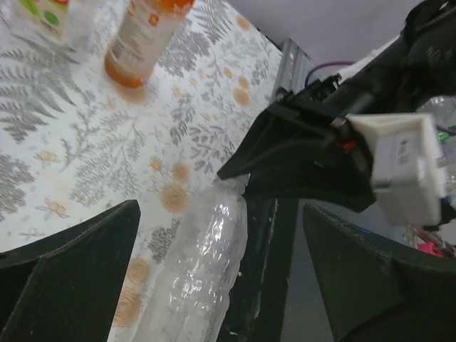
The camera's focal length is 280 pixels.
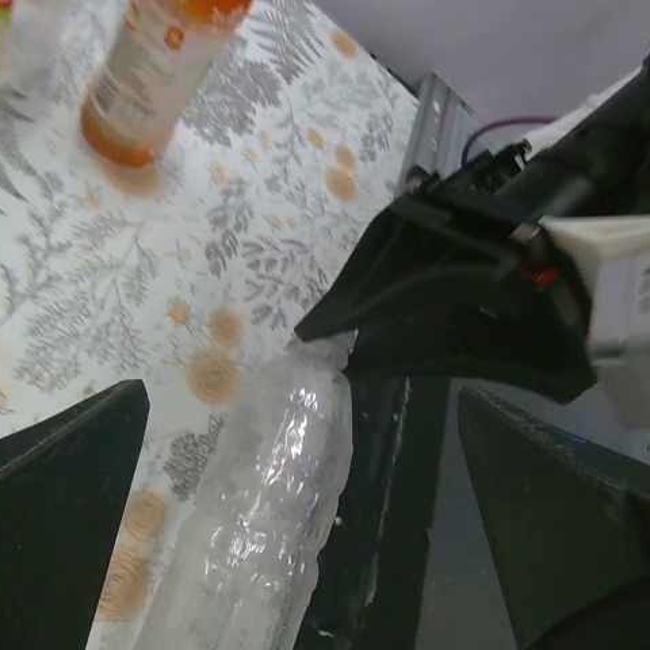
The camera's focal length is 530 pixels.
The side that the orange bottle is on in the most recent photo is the left.
